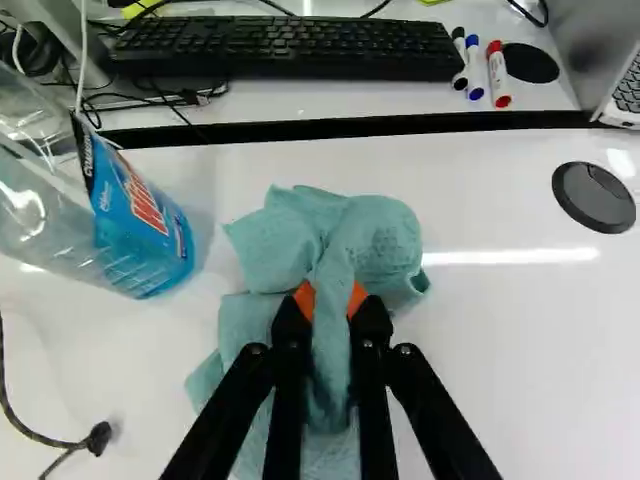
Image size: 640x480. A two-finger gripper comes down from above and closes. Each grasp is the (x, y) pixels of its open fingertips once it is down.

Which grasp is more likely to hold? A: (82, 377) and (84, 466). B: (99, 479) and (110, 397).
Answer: B

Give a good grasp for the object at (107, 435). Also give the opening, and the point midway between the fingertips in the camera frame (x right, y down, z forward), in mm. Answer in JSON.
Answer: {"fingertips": [[84, 437], [124, 436]], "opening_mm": 32, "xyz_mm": [-164, 136, 168]}

